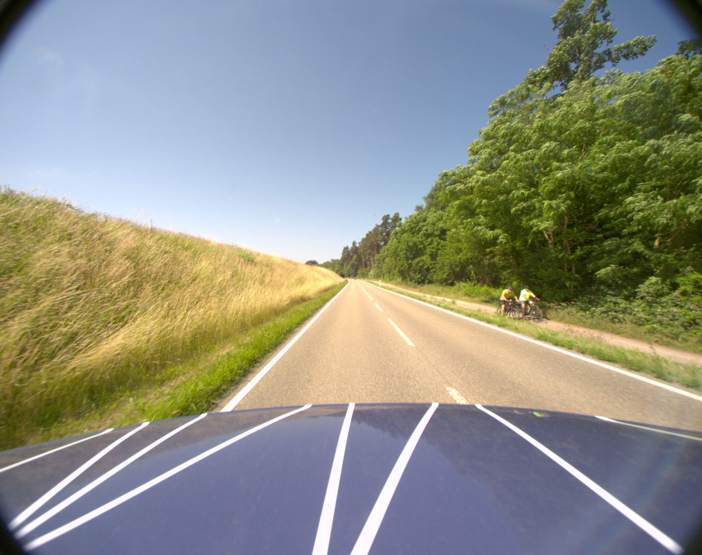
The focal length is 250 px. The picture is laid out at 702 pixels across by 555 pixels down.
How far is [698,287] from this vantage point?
890 cm

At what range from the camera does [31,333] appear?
12.3ft

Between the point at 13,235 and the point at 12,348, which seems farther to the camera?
the point at 13,235

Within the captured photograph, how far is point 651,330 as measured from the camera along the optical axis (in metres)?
8.38

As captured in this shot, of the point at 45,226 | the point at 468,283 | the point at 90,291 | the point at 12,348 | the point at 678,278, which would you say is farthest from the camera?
the point at 468,283

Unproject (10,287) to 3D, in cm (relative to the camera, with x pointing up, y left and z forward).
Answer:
(-13, 626, 452)

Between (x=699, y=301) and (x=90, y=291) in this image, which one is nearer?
(x=90, y=291)

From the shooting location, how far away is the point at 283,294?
1474 cm

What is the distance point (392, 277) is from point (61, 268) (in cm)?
7063

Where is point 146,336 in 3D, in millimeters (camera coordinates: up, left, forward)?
(-1068, 3910, 4693)

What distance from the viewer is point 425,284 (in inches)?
1561

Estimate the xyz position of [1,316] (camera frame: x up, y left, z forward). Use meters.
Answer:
(-0.58, 5.56, 3.90)

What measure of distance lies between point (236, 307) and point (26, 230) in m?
5.66

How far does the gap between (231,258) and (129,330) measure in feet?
44.4

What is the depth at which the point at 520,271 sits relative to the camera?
15.4 meters

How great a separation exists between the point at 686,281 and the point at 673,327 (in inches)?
76.6

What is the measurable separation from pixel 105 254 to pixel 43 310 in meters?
4.44

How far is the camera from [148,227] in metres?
12.7

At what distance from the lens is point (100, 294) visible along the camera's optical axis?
17.8 feet

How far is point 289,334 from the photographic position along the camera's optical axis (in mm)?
7447

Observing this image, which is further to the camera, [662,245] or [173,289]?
[662,245]

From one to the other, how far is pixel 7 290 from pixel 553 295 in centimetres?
1947

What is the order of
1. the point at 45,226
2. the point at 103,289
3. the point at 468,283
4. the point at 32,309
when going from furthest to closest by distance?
the point at 468,283, the point at 45,226, the point at 103,289, the point at 32,309
